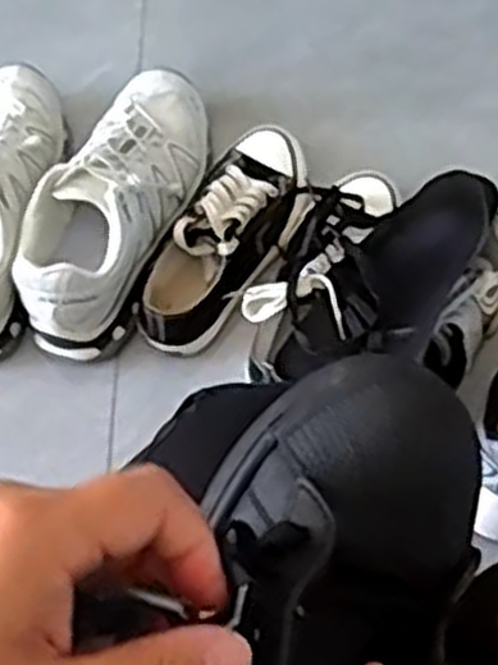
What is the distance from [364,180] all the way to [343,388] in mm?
652

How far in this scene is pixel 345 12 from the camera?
1121 mm

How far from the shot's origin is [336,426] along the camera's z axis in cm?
32.9

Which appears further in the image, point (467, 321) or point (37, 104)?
point (37, 104)

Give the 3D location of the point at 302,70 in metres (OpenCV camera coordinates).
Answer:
(0.059, -0.287, 1.090)

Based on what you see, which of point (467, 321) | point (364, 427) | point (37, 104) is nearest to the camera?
point (364, 427)

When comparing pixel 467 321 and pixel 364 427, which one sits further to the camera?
pixel 467 321

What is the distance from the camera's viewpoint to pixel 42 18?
3.720ft

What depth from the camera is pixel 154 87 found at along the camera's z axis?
99.0 centimetres

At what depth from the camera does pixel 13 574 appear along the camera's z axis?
0.258 meters

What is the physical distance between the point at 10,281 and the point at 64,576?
0.639m

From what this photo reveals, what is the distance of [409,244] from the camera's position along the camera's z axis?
871 millimetres

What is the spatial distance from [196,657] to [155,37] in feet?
3.102

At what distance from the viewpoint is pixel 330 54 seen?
1099 mm

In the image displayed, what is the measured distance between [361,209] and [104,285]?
0.249 metres

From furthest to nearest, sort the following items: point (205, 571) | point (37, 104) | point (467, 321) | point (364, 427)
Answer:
point (37, 104), point (467, 321), point (364, 427), point (205, 571)

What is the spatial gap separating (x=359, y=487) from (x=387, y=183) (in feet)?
2.217

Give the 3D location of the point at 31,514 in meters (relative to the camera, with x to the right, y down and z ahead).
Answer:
(-0.056, 0.047, 0.264)

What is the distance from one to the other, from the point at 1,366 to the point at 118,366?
0.344ft

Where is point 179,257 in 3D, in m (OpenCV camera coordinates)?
(-0.065, -0.071, 0.955)

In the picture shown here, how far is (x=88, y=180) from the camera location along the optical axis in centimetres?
88.7

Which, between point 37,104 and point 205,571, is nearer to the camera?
point 205,571

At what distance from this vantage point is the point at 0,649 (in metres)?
0.255
